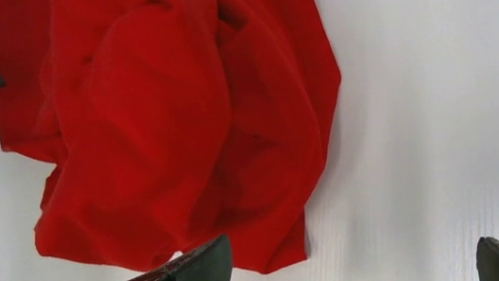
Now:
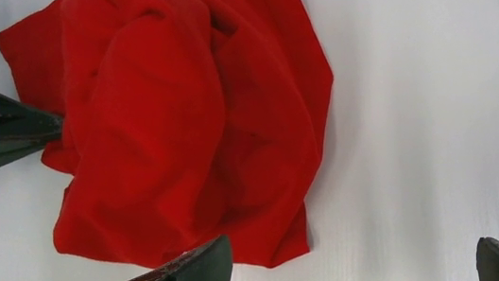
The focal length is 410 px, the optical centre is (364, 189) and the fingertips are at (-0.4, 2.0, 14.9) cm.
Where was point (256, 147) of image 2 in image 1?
[259, 149]
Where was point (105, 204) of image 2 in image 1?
[94, 206]
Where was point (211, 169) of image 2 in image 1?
[212, 173]
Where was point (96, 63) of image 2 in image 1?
[91, 50]
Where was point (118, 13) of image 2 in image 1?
out of view
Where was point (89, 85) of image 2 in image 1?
[81, 73]
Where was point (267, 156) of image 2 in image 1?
[271, 159]
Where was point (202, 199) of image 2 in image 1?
[200, 202]
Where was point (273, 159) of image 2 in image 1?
[276, 162]
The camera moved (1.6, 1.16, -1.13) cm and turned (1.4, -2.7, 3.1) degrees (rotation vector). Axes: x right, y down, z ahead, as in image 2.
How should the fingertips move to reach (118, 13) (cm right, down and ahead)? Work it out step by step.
Match in image 1: out of view, so can't triangulate
Estimated depth ~ 21.7 cm
Right of the camera ~ -13.2 cm
Down from the camera ~ -9.4 cm
From the fingertips = (right, down, depth) - fingertips = (-13.2, -9.4, 21.7) - (-0.4, 2.0, 14.9) = (-12.8, -11.4, 6.8) cm
Is that point where the fingertips would close? no
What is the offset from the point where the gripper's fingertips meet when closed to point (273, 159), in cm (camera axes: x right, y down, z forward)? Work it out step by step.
Match in image 1: (276, 162)
Lens distortion: small
Corrected for the turn = (276, 162) rotated by (-1.4, 2.7, -3.1) degrees = (295, 176)
Disparity in x = 295 - 273 = 22 px
Pixels from centre = 295 - 364 = -69 px
Depth = (focal length * move right - pixels from centre * move ahead) / disparity = (410 * 1.6 - (-69) * (-1.13)) / 22 = (656 - 77.97) / 22 = 578.03 / 22 = 26.3 cm
Right of the camera = (x - centre x) * depth / focal length = (273 - 364) * 26.3 / 410 = -5.8 cm
Down from the camera = (y - centre y) * depth / focal length = (159 - 189) * 26.3 / 410 = -1.9 cm
From the fingertips = (right, down, depth) - fingertips = (-5.8, -1.9, 26.3) - (-0.4, 2.0, 14.9) = (-5.4, -3.9, 11.4) cm
Is that point where the fingertips would close? no
